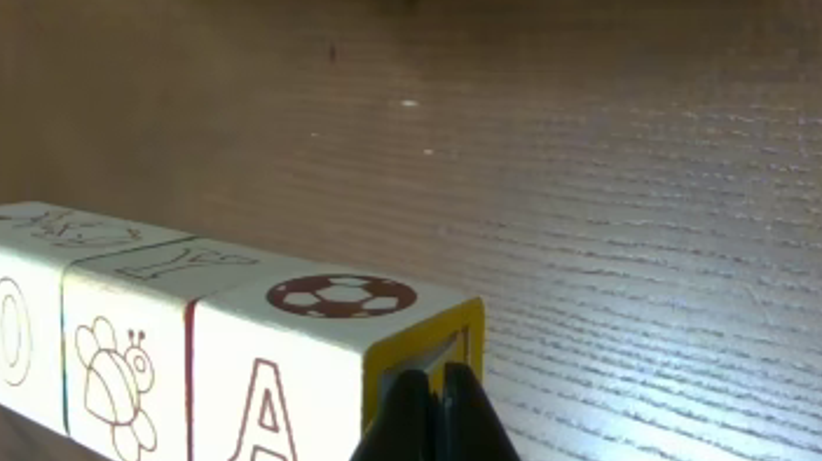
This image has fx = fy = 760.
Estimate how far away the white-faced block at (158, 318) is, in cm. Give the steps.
Physical size: about 3.8 cm
Edge pixels: (96, 450), (196, 239)
Apparent size = sqrt((196 - 96)^2 + (450 - 239)^2) = 233 px
Distance from the camera = focal length * physical size / apparent size = 760 * 3.8 / 233 = 12.4 cm
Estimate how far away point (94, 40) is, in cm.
35.0
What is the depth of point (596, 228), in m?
0.222
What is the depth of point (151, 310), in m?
0.112
